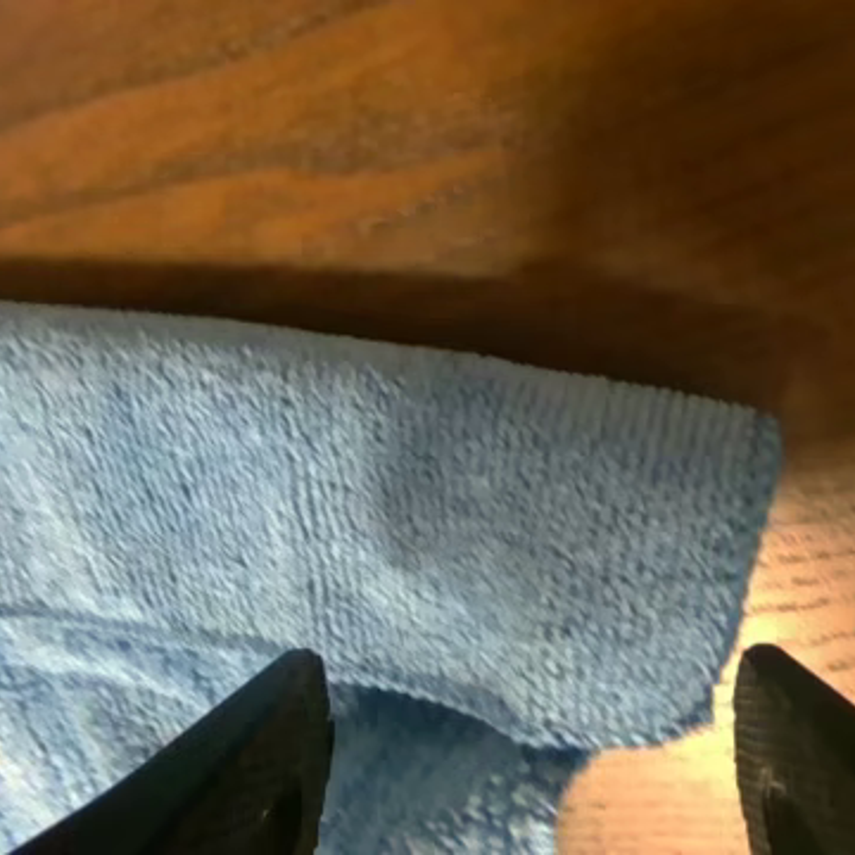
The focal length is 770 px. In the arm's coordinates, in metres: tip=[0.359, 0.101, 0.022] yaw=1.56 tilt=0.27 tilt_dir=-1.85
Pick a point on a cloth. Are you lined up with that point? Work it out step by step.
Cloth: at (110, 502)
Spot straight below the gripper: (535, 670)
Gap right in the picture ≈ -0.075 m
Gap up in the picture ≈ 0.009 m
Picture right, in the arm's axes = (cos(yaw), sin(yaw)) = (cos(1.56), sin(1.56)) = (0.011, 1.000)
Picture up, in the arm's axes = (-sin(yaw), cos(yaw)) = (-1.000, 0.011)
Move = gap right * picture right + gap up * picture up = -0.075 * (0.011, 1.000) + 0.009 * (-1.000, 0.011) = (-0.010, -0.075) m
New position = tip + move = (0.359, 0.101) + (-0.010, -0.075) = (0.349, 0.026) m
Distance to move = sqrt((-0.010)^2 + (-0.075)^2) = 0.076 m
Lined up (within 0.02 m)? 0.076 >= 0.02, so no
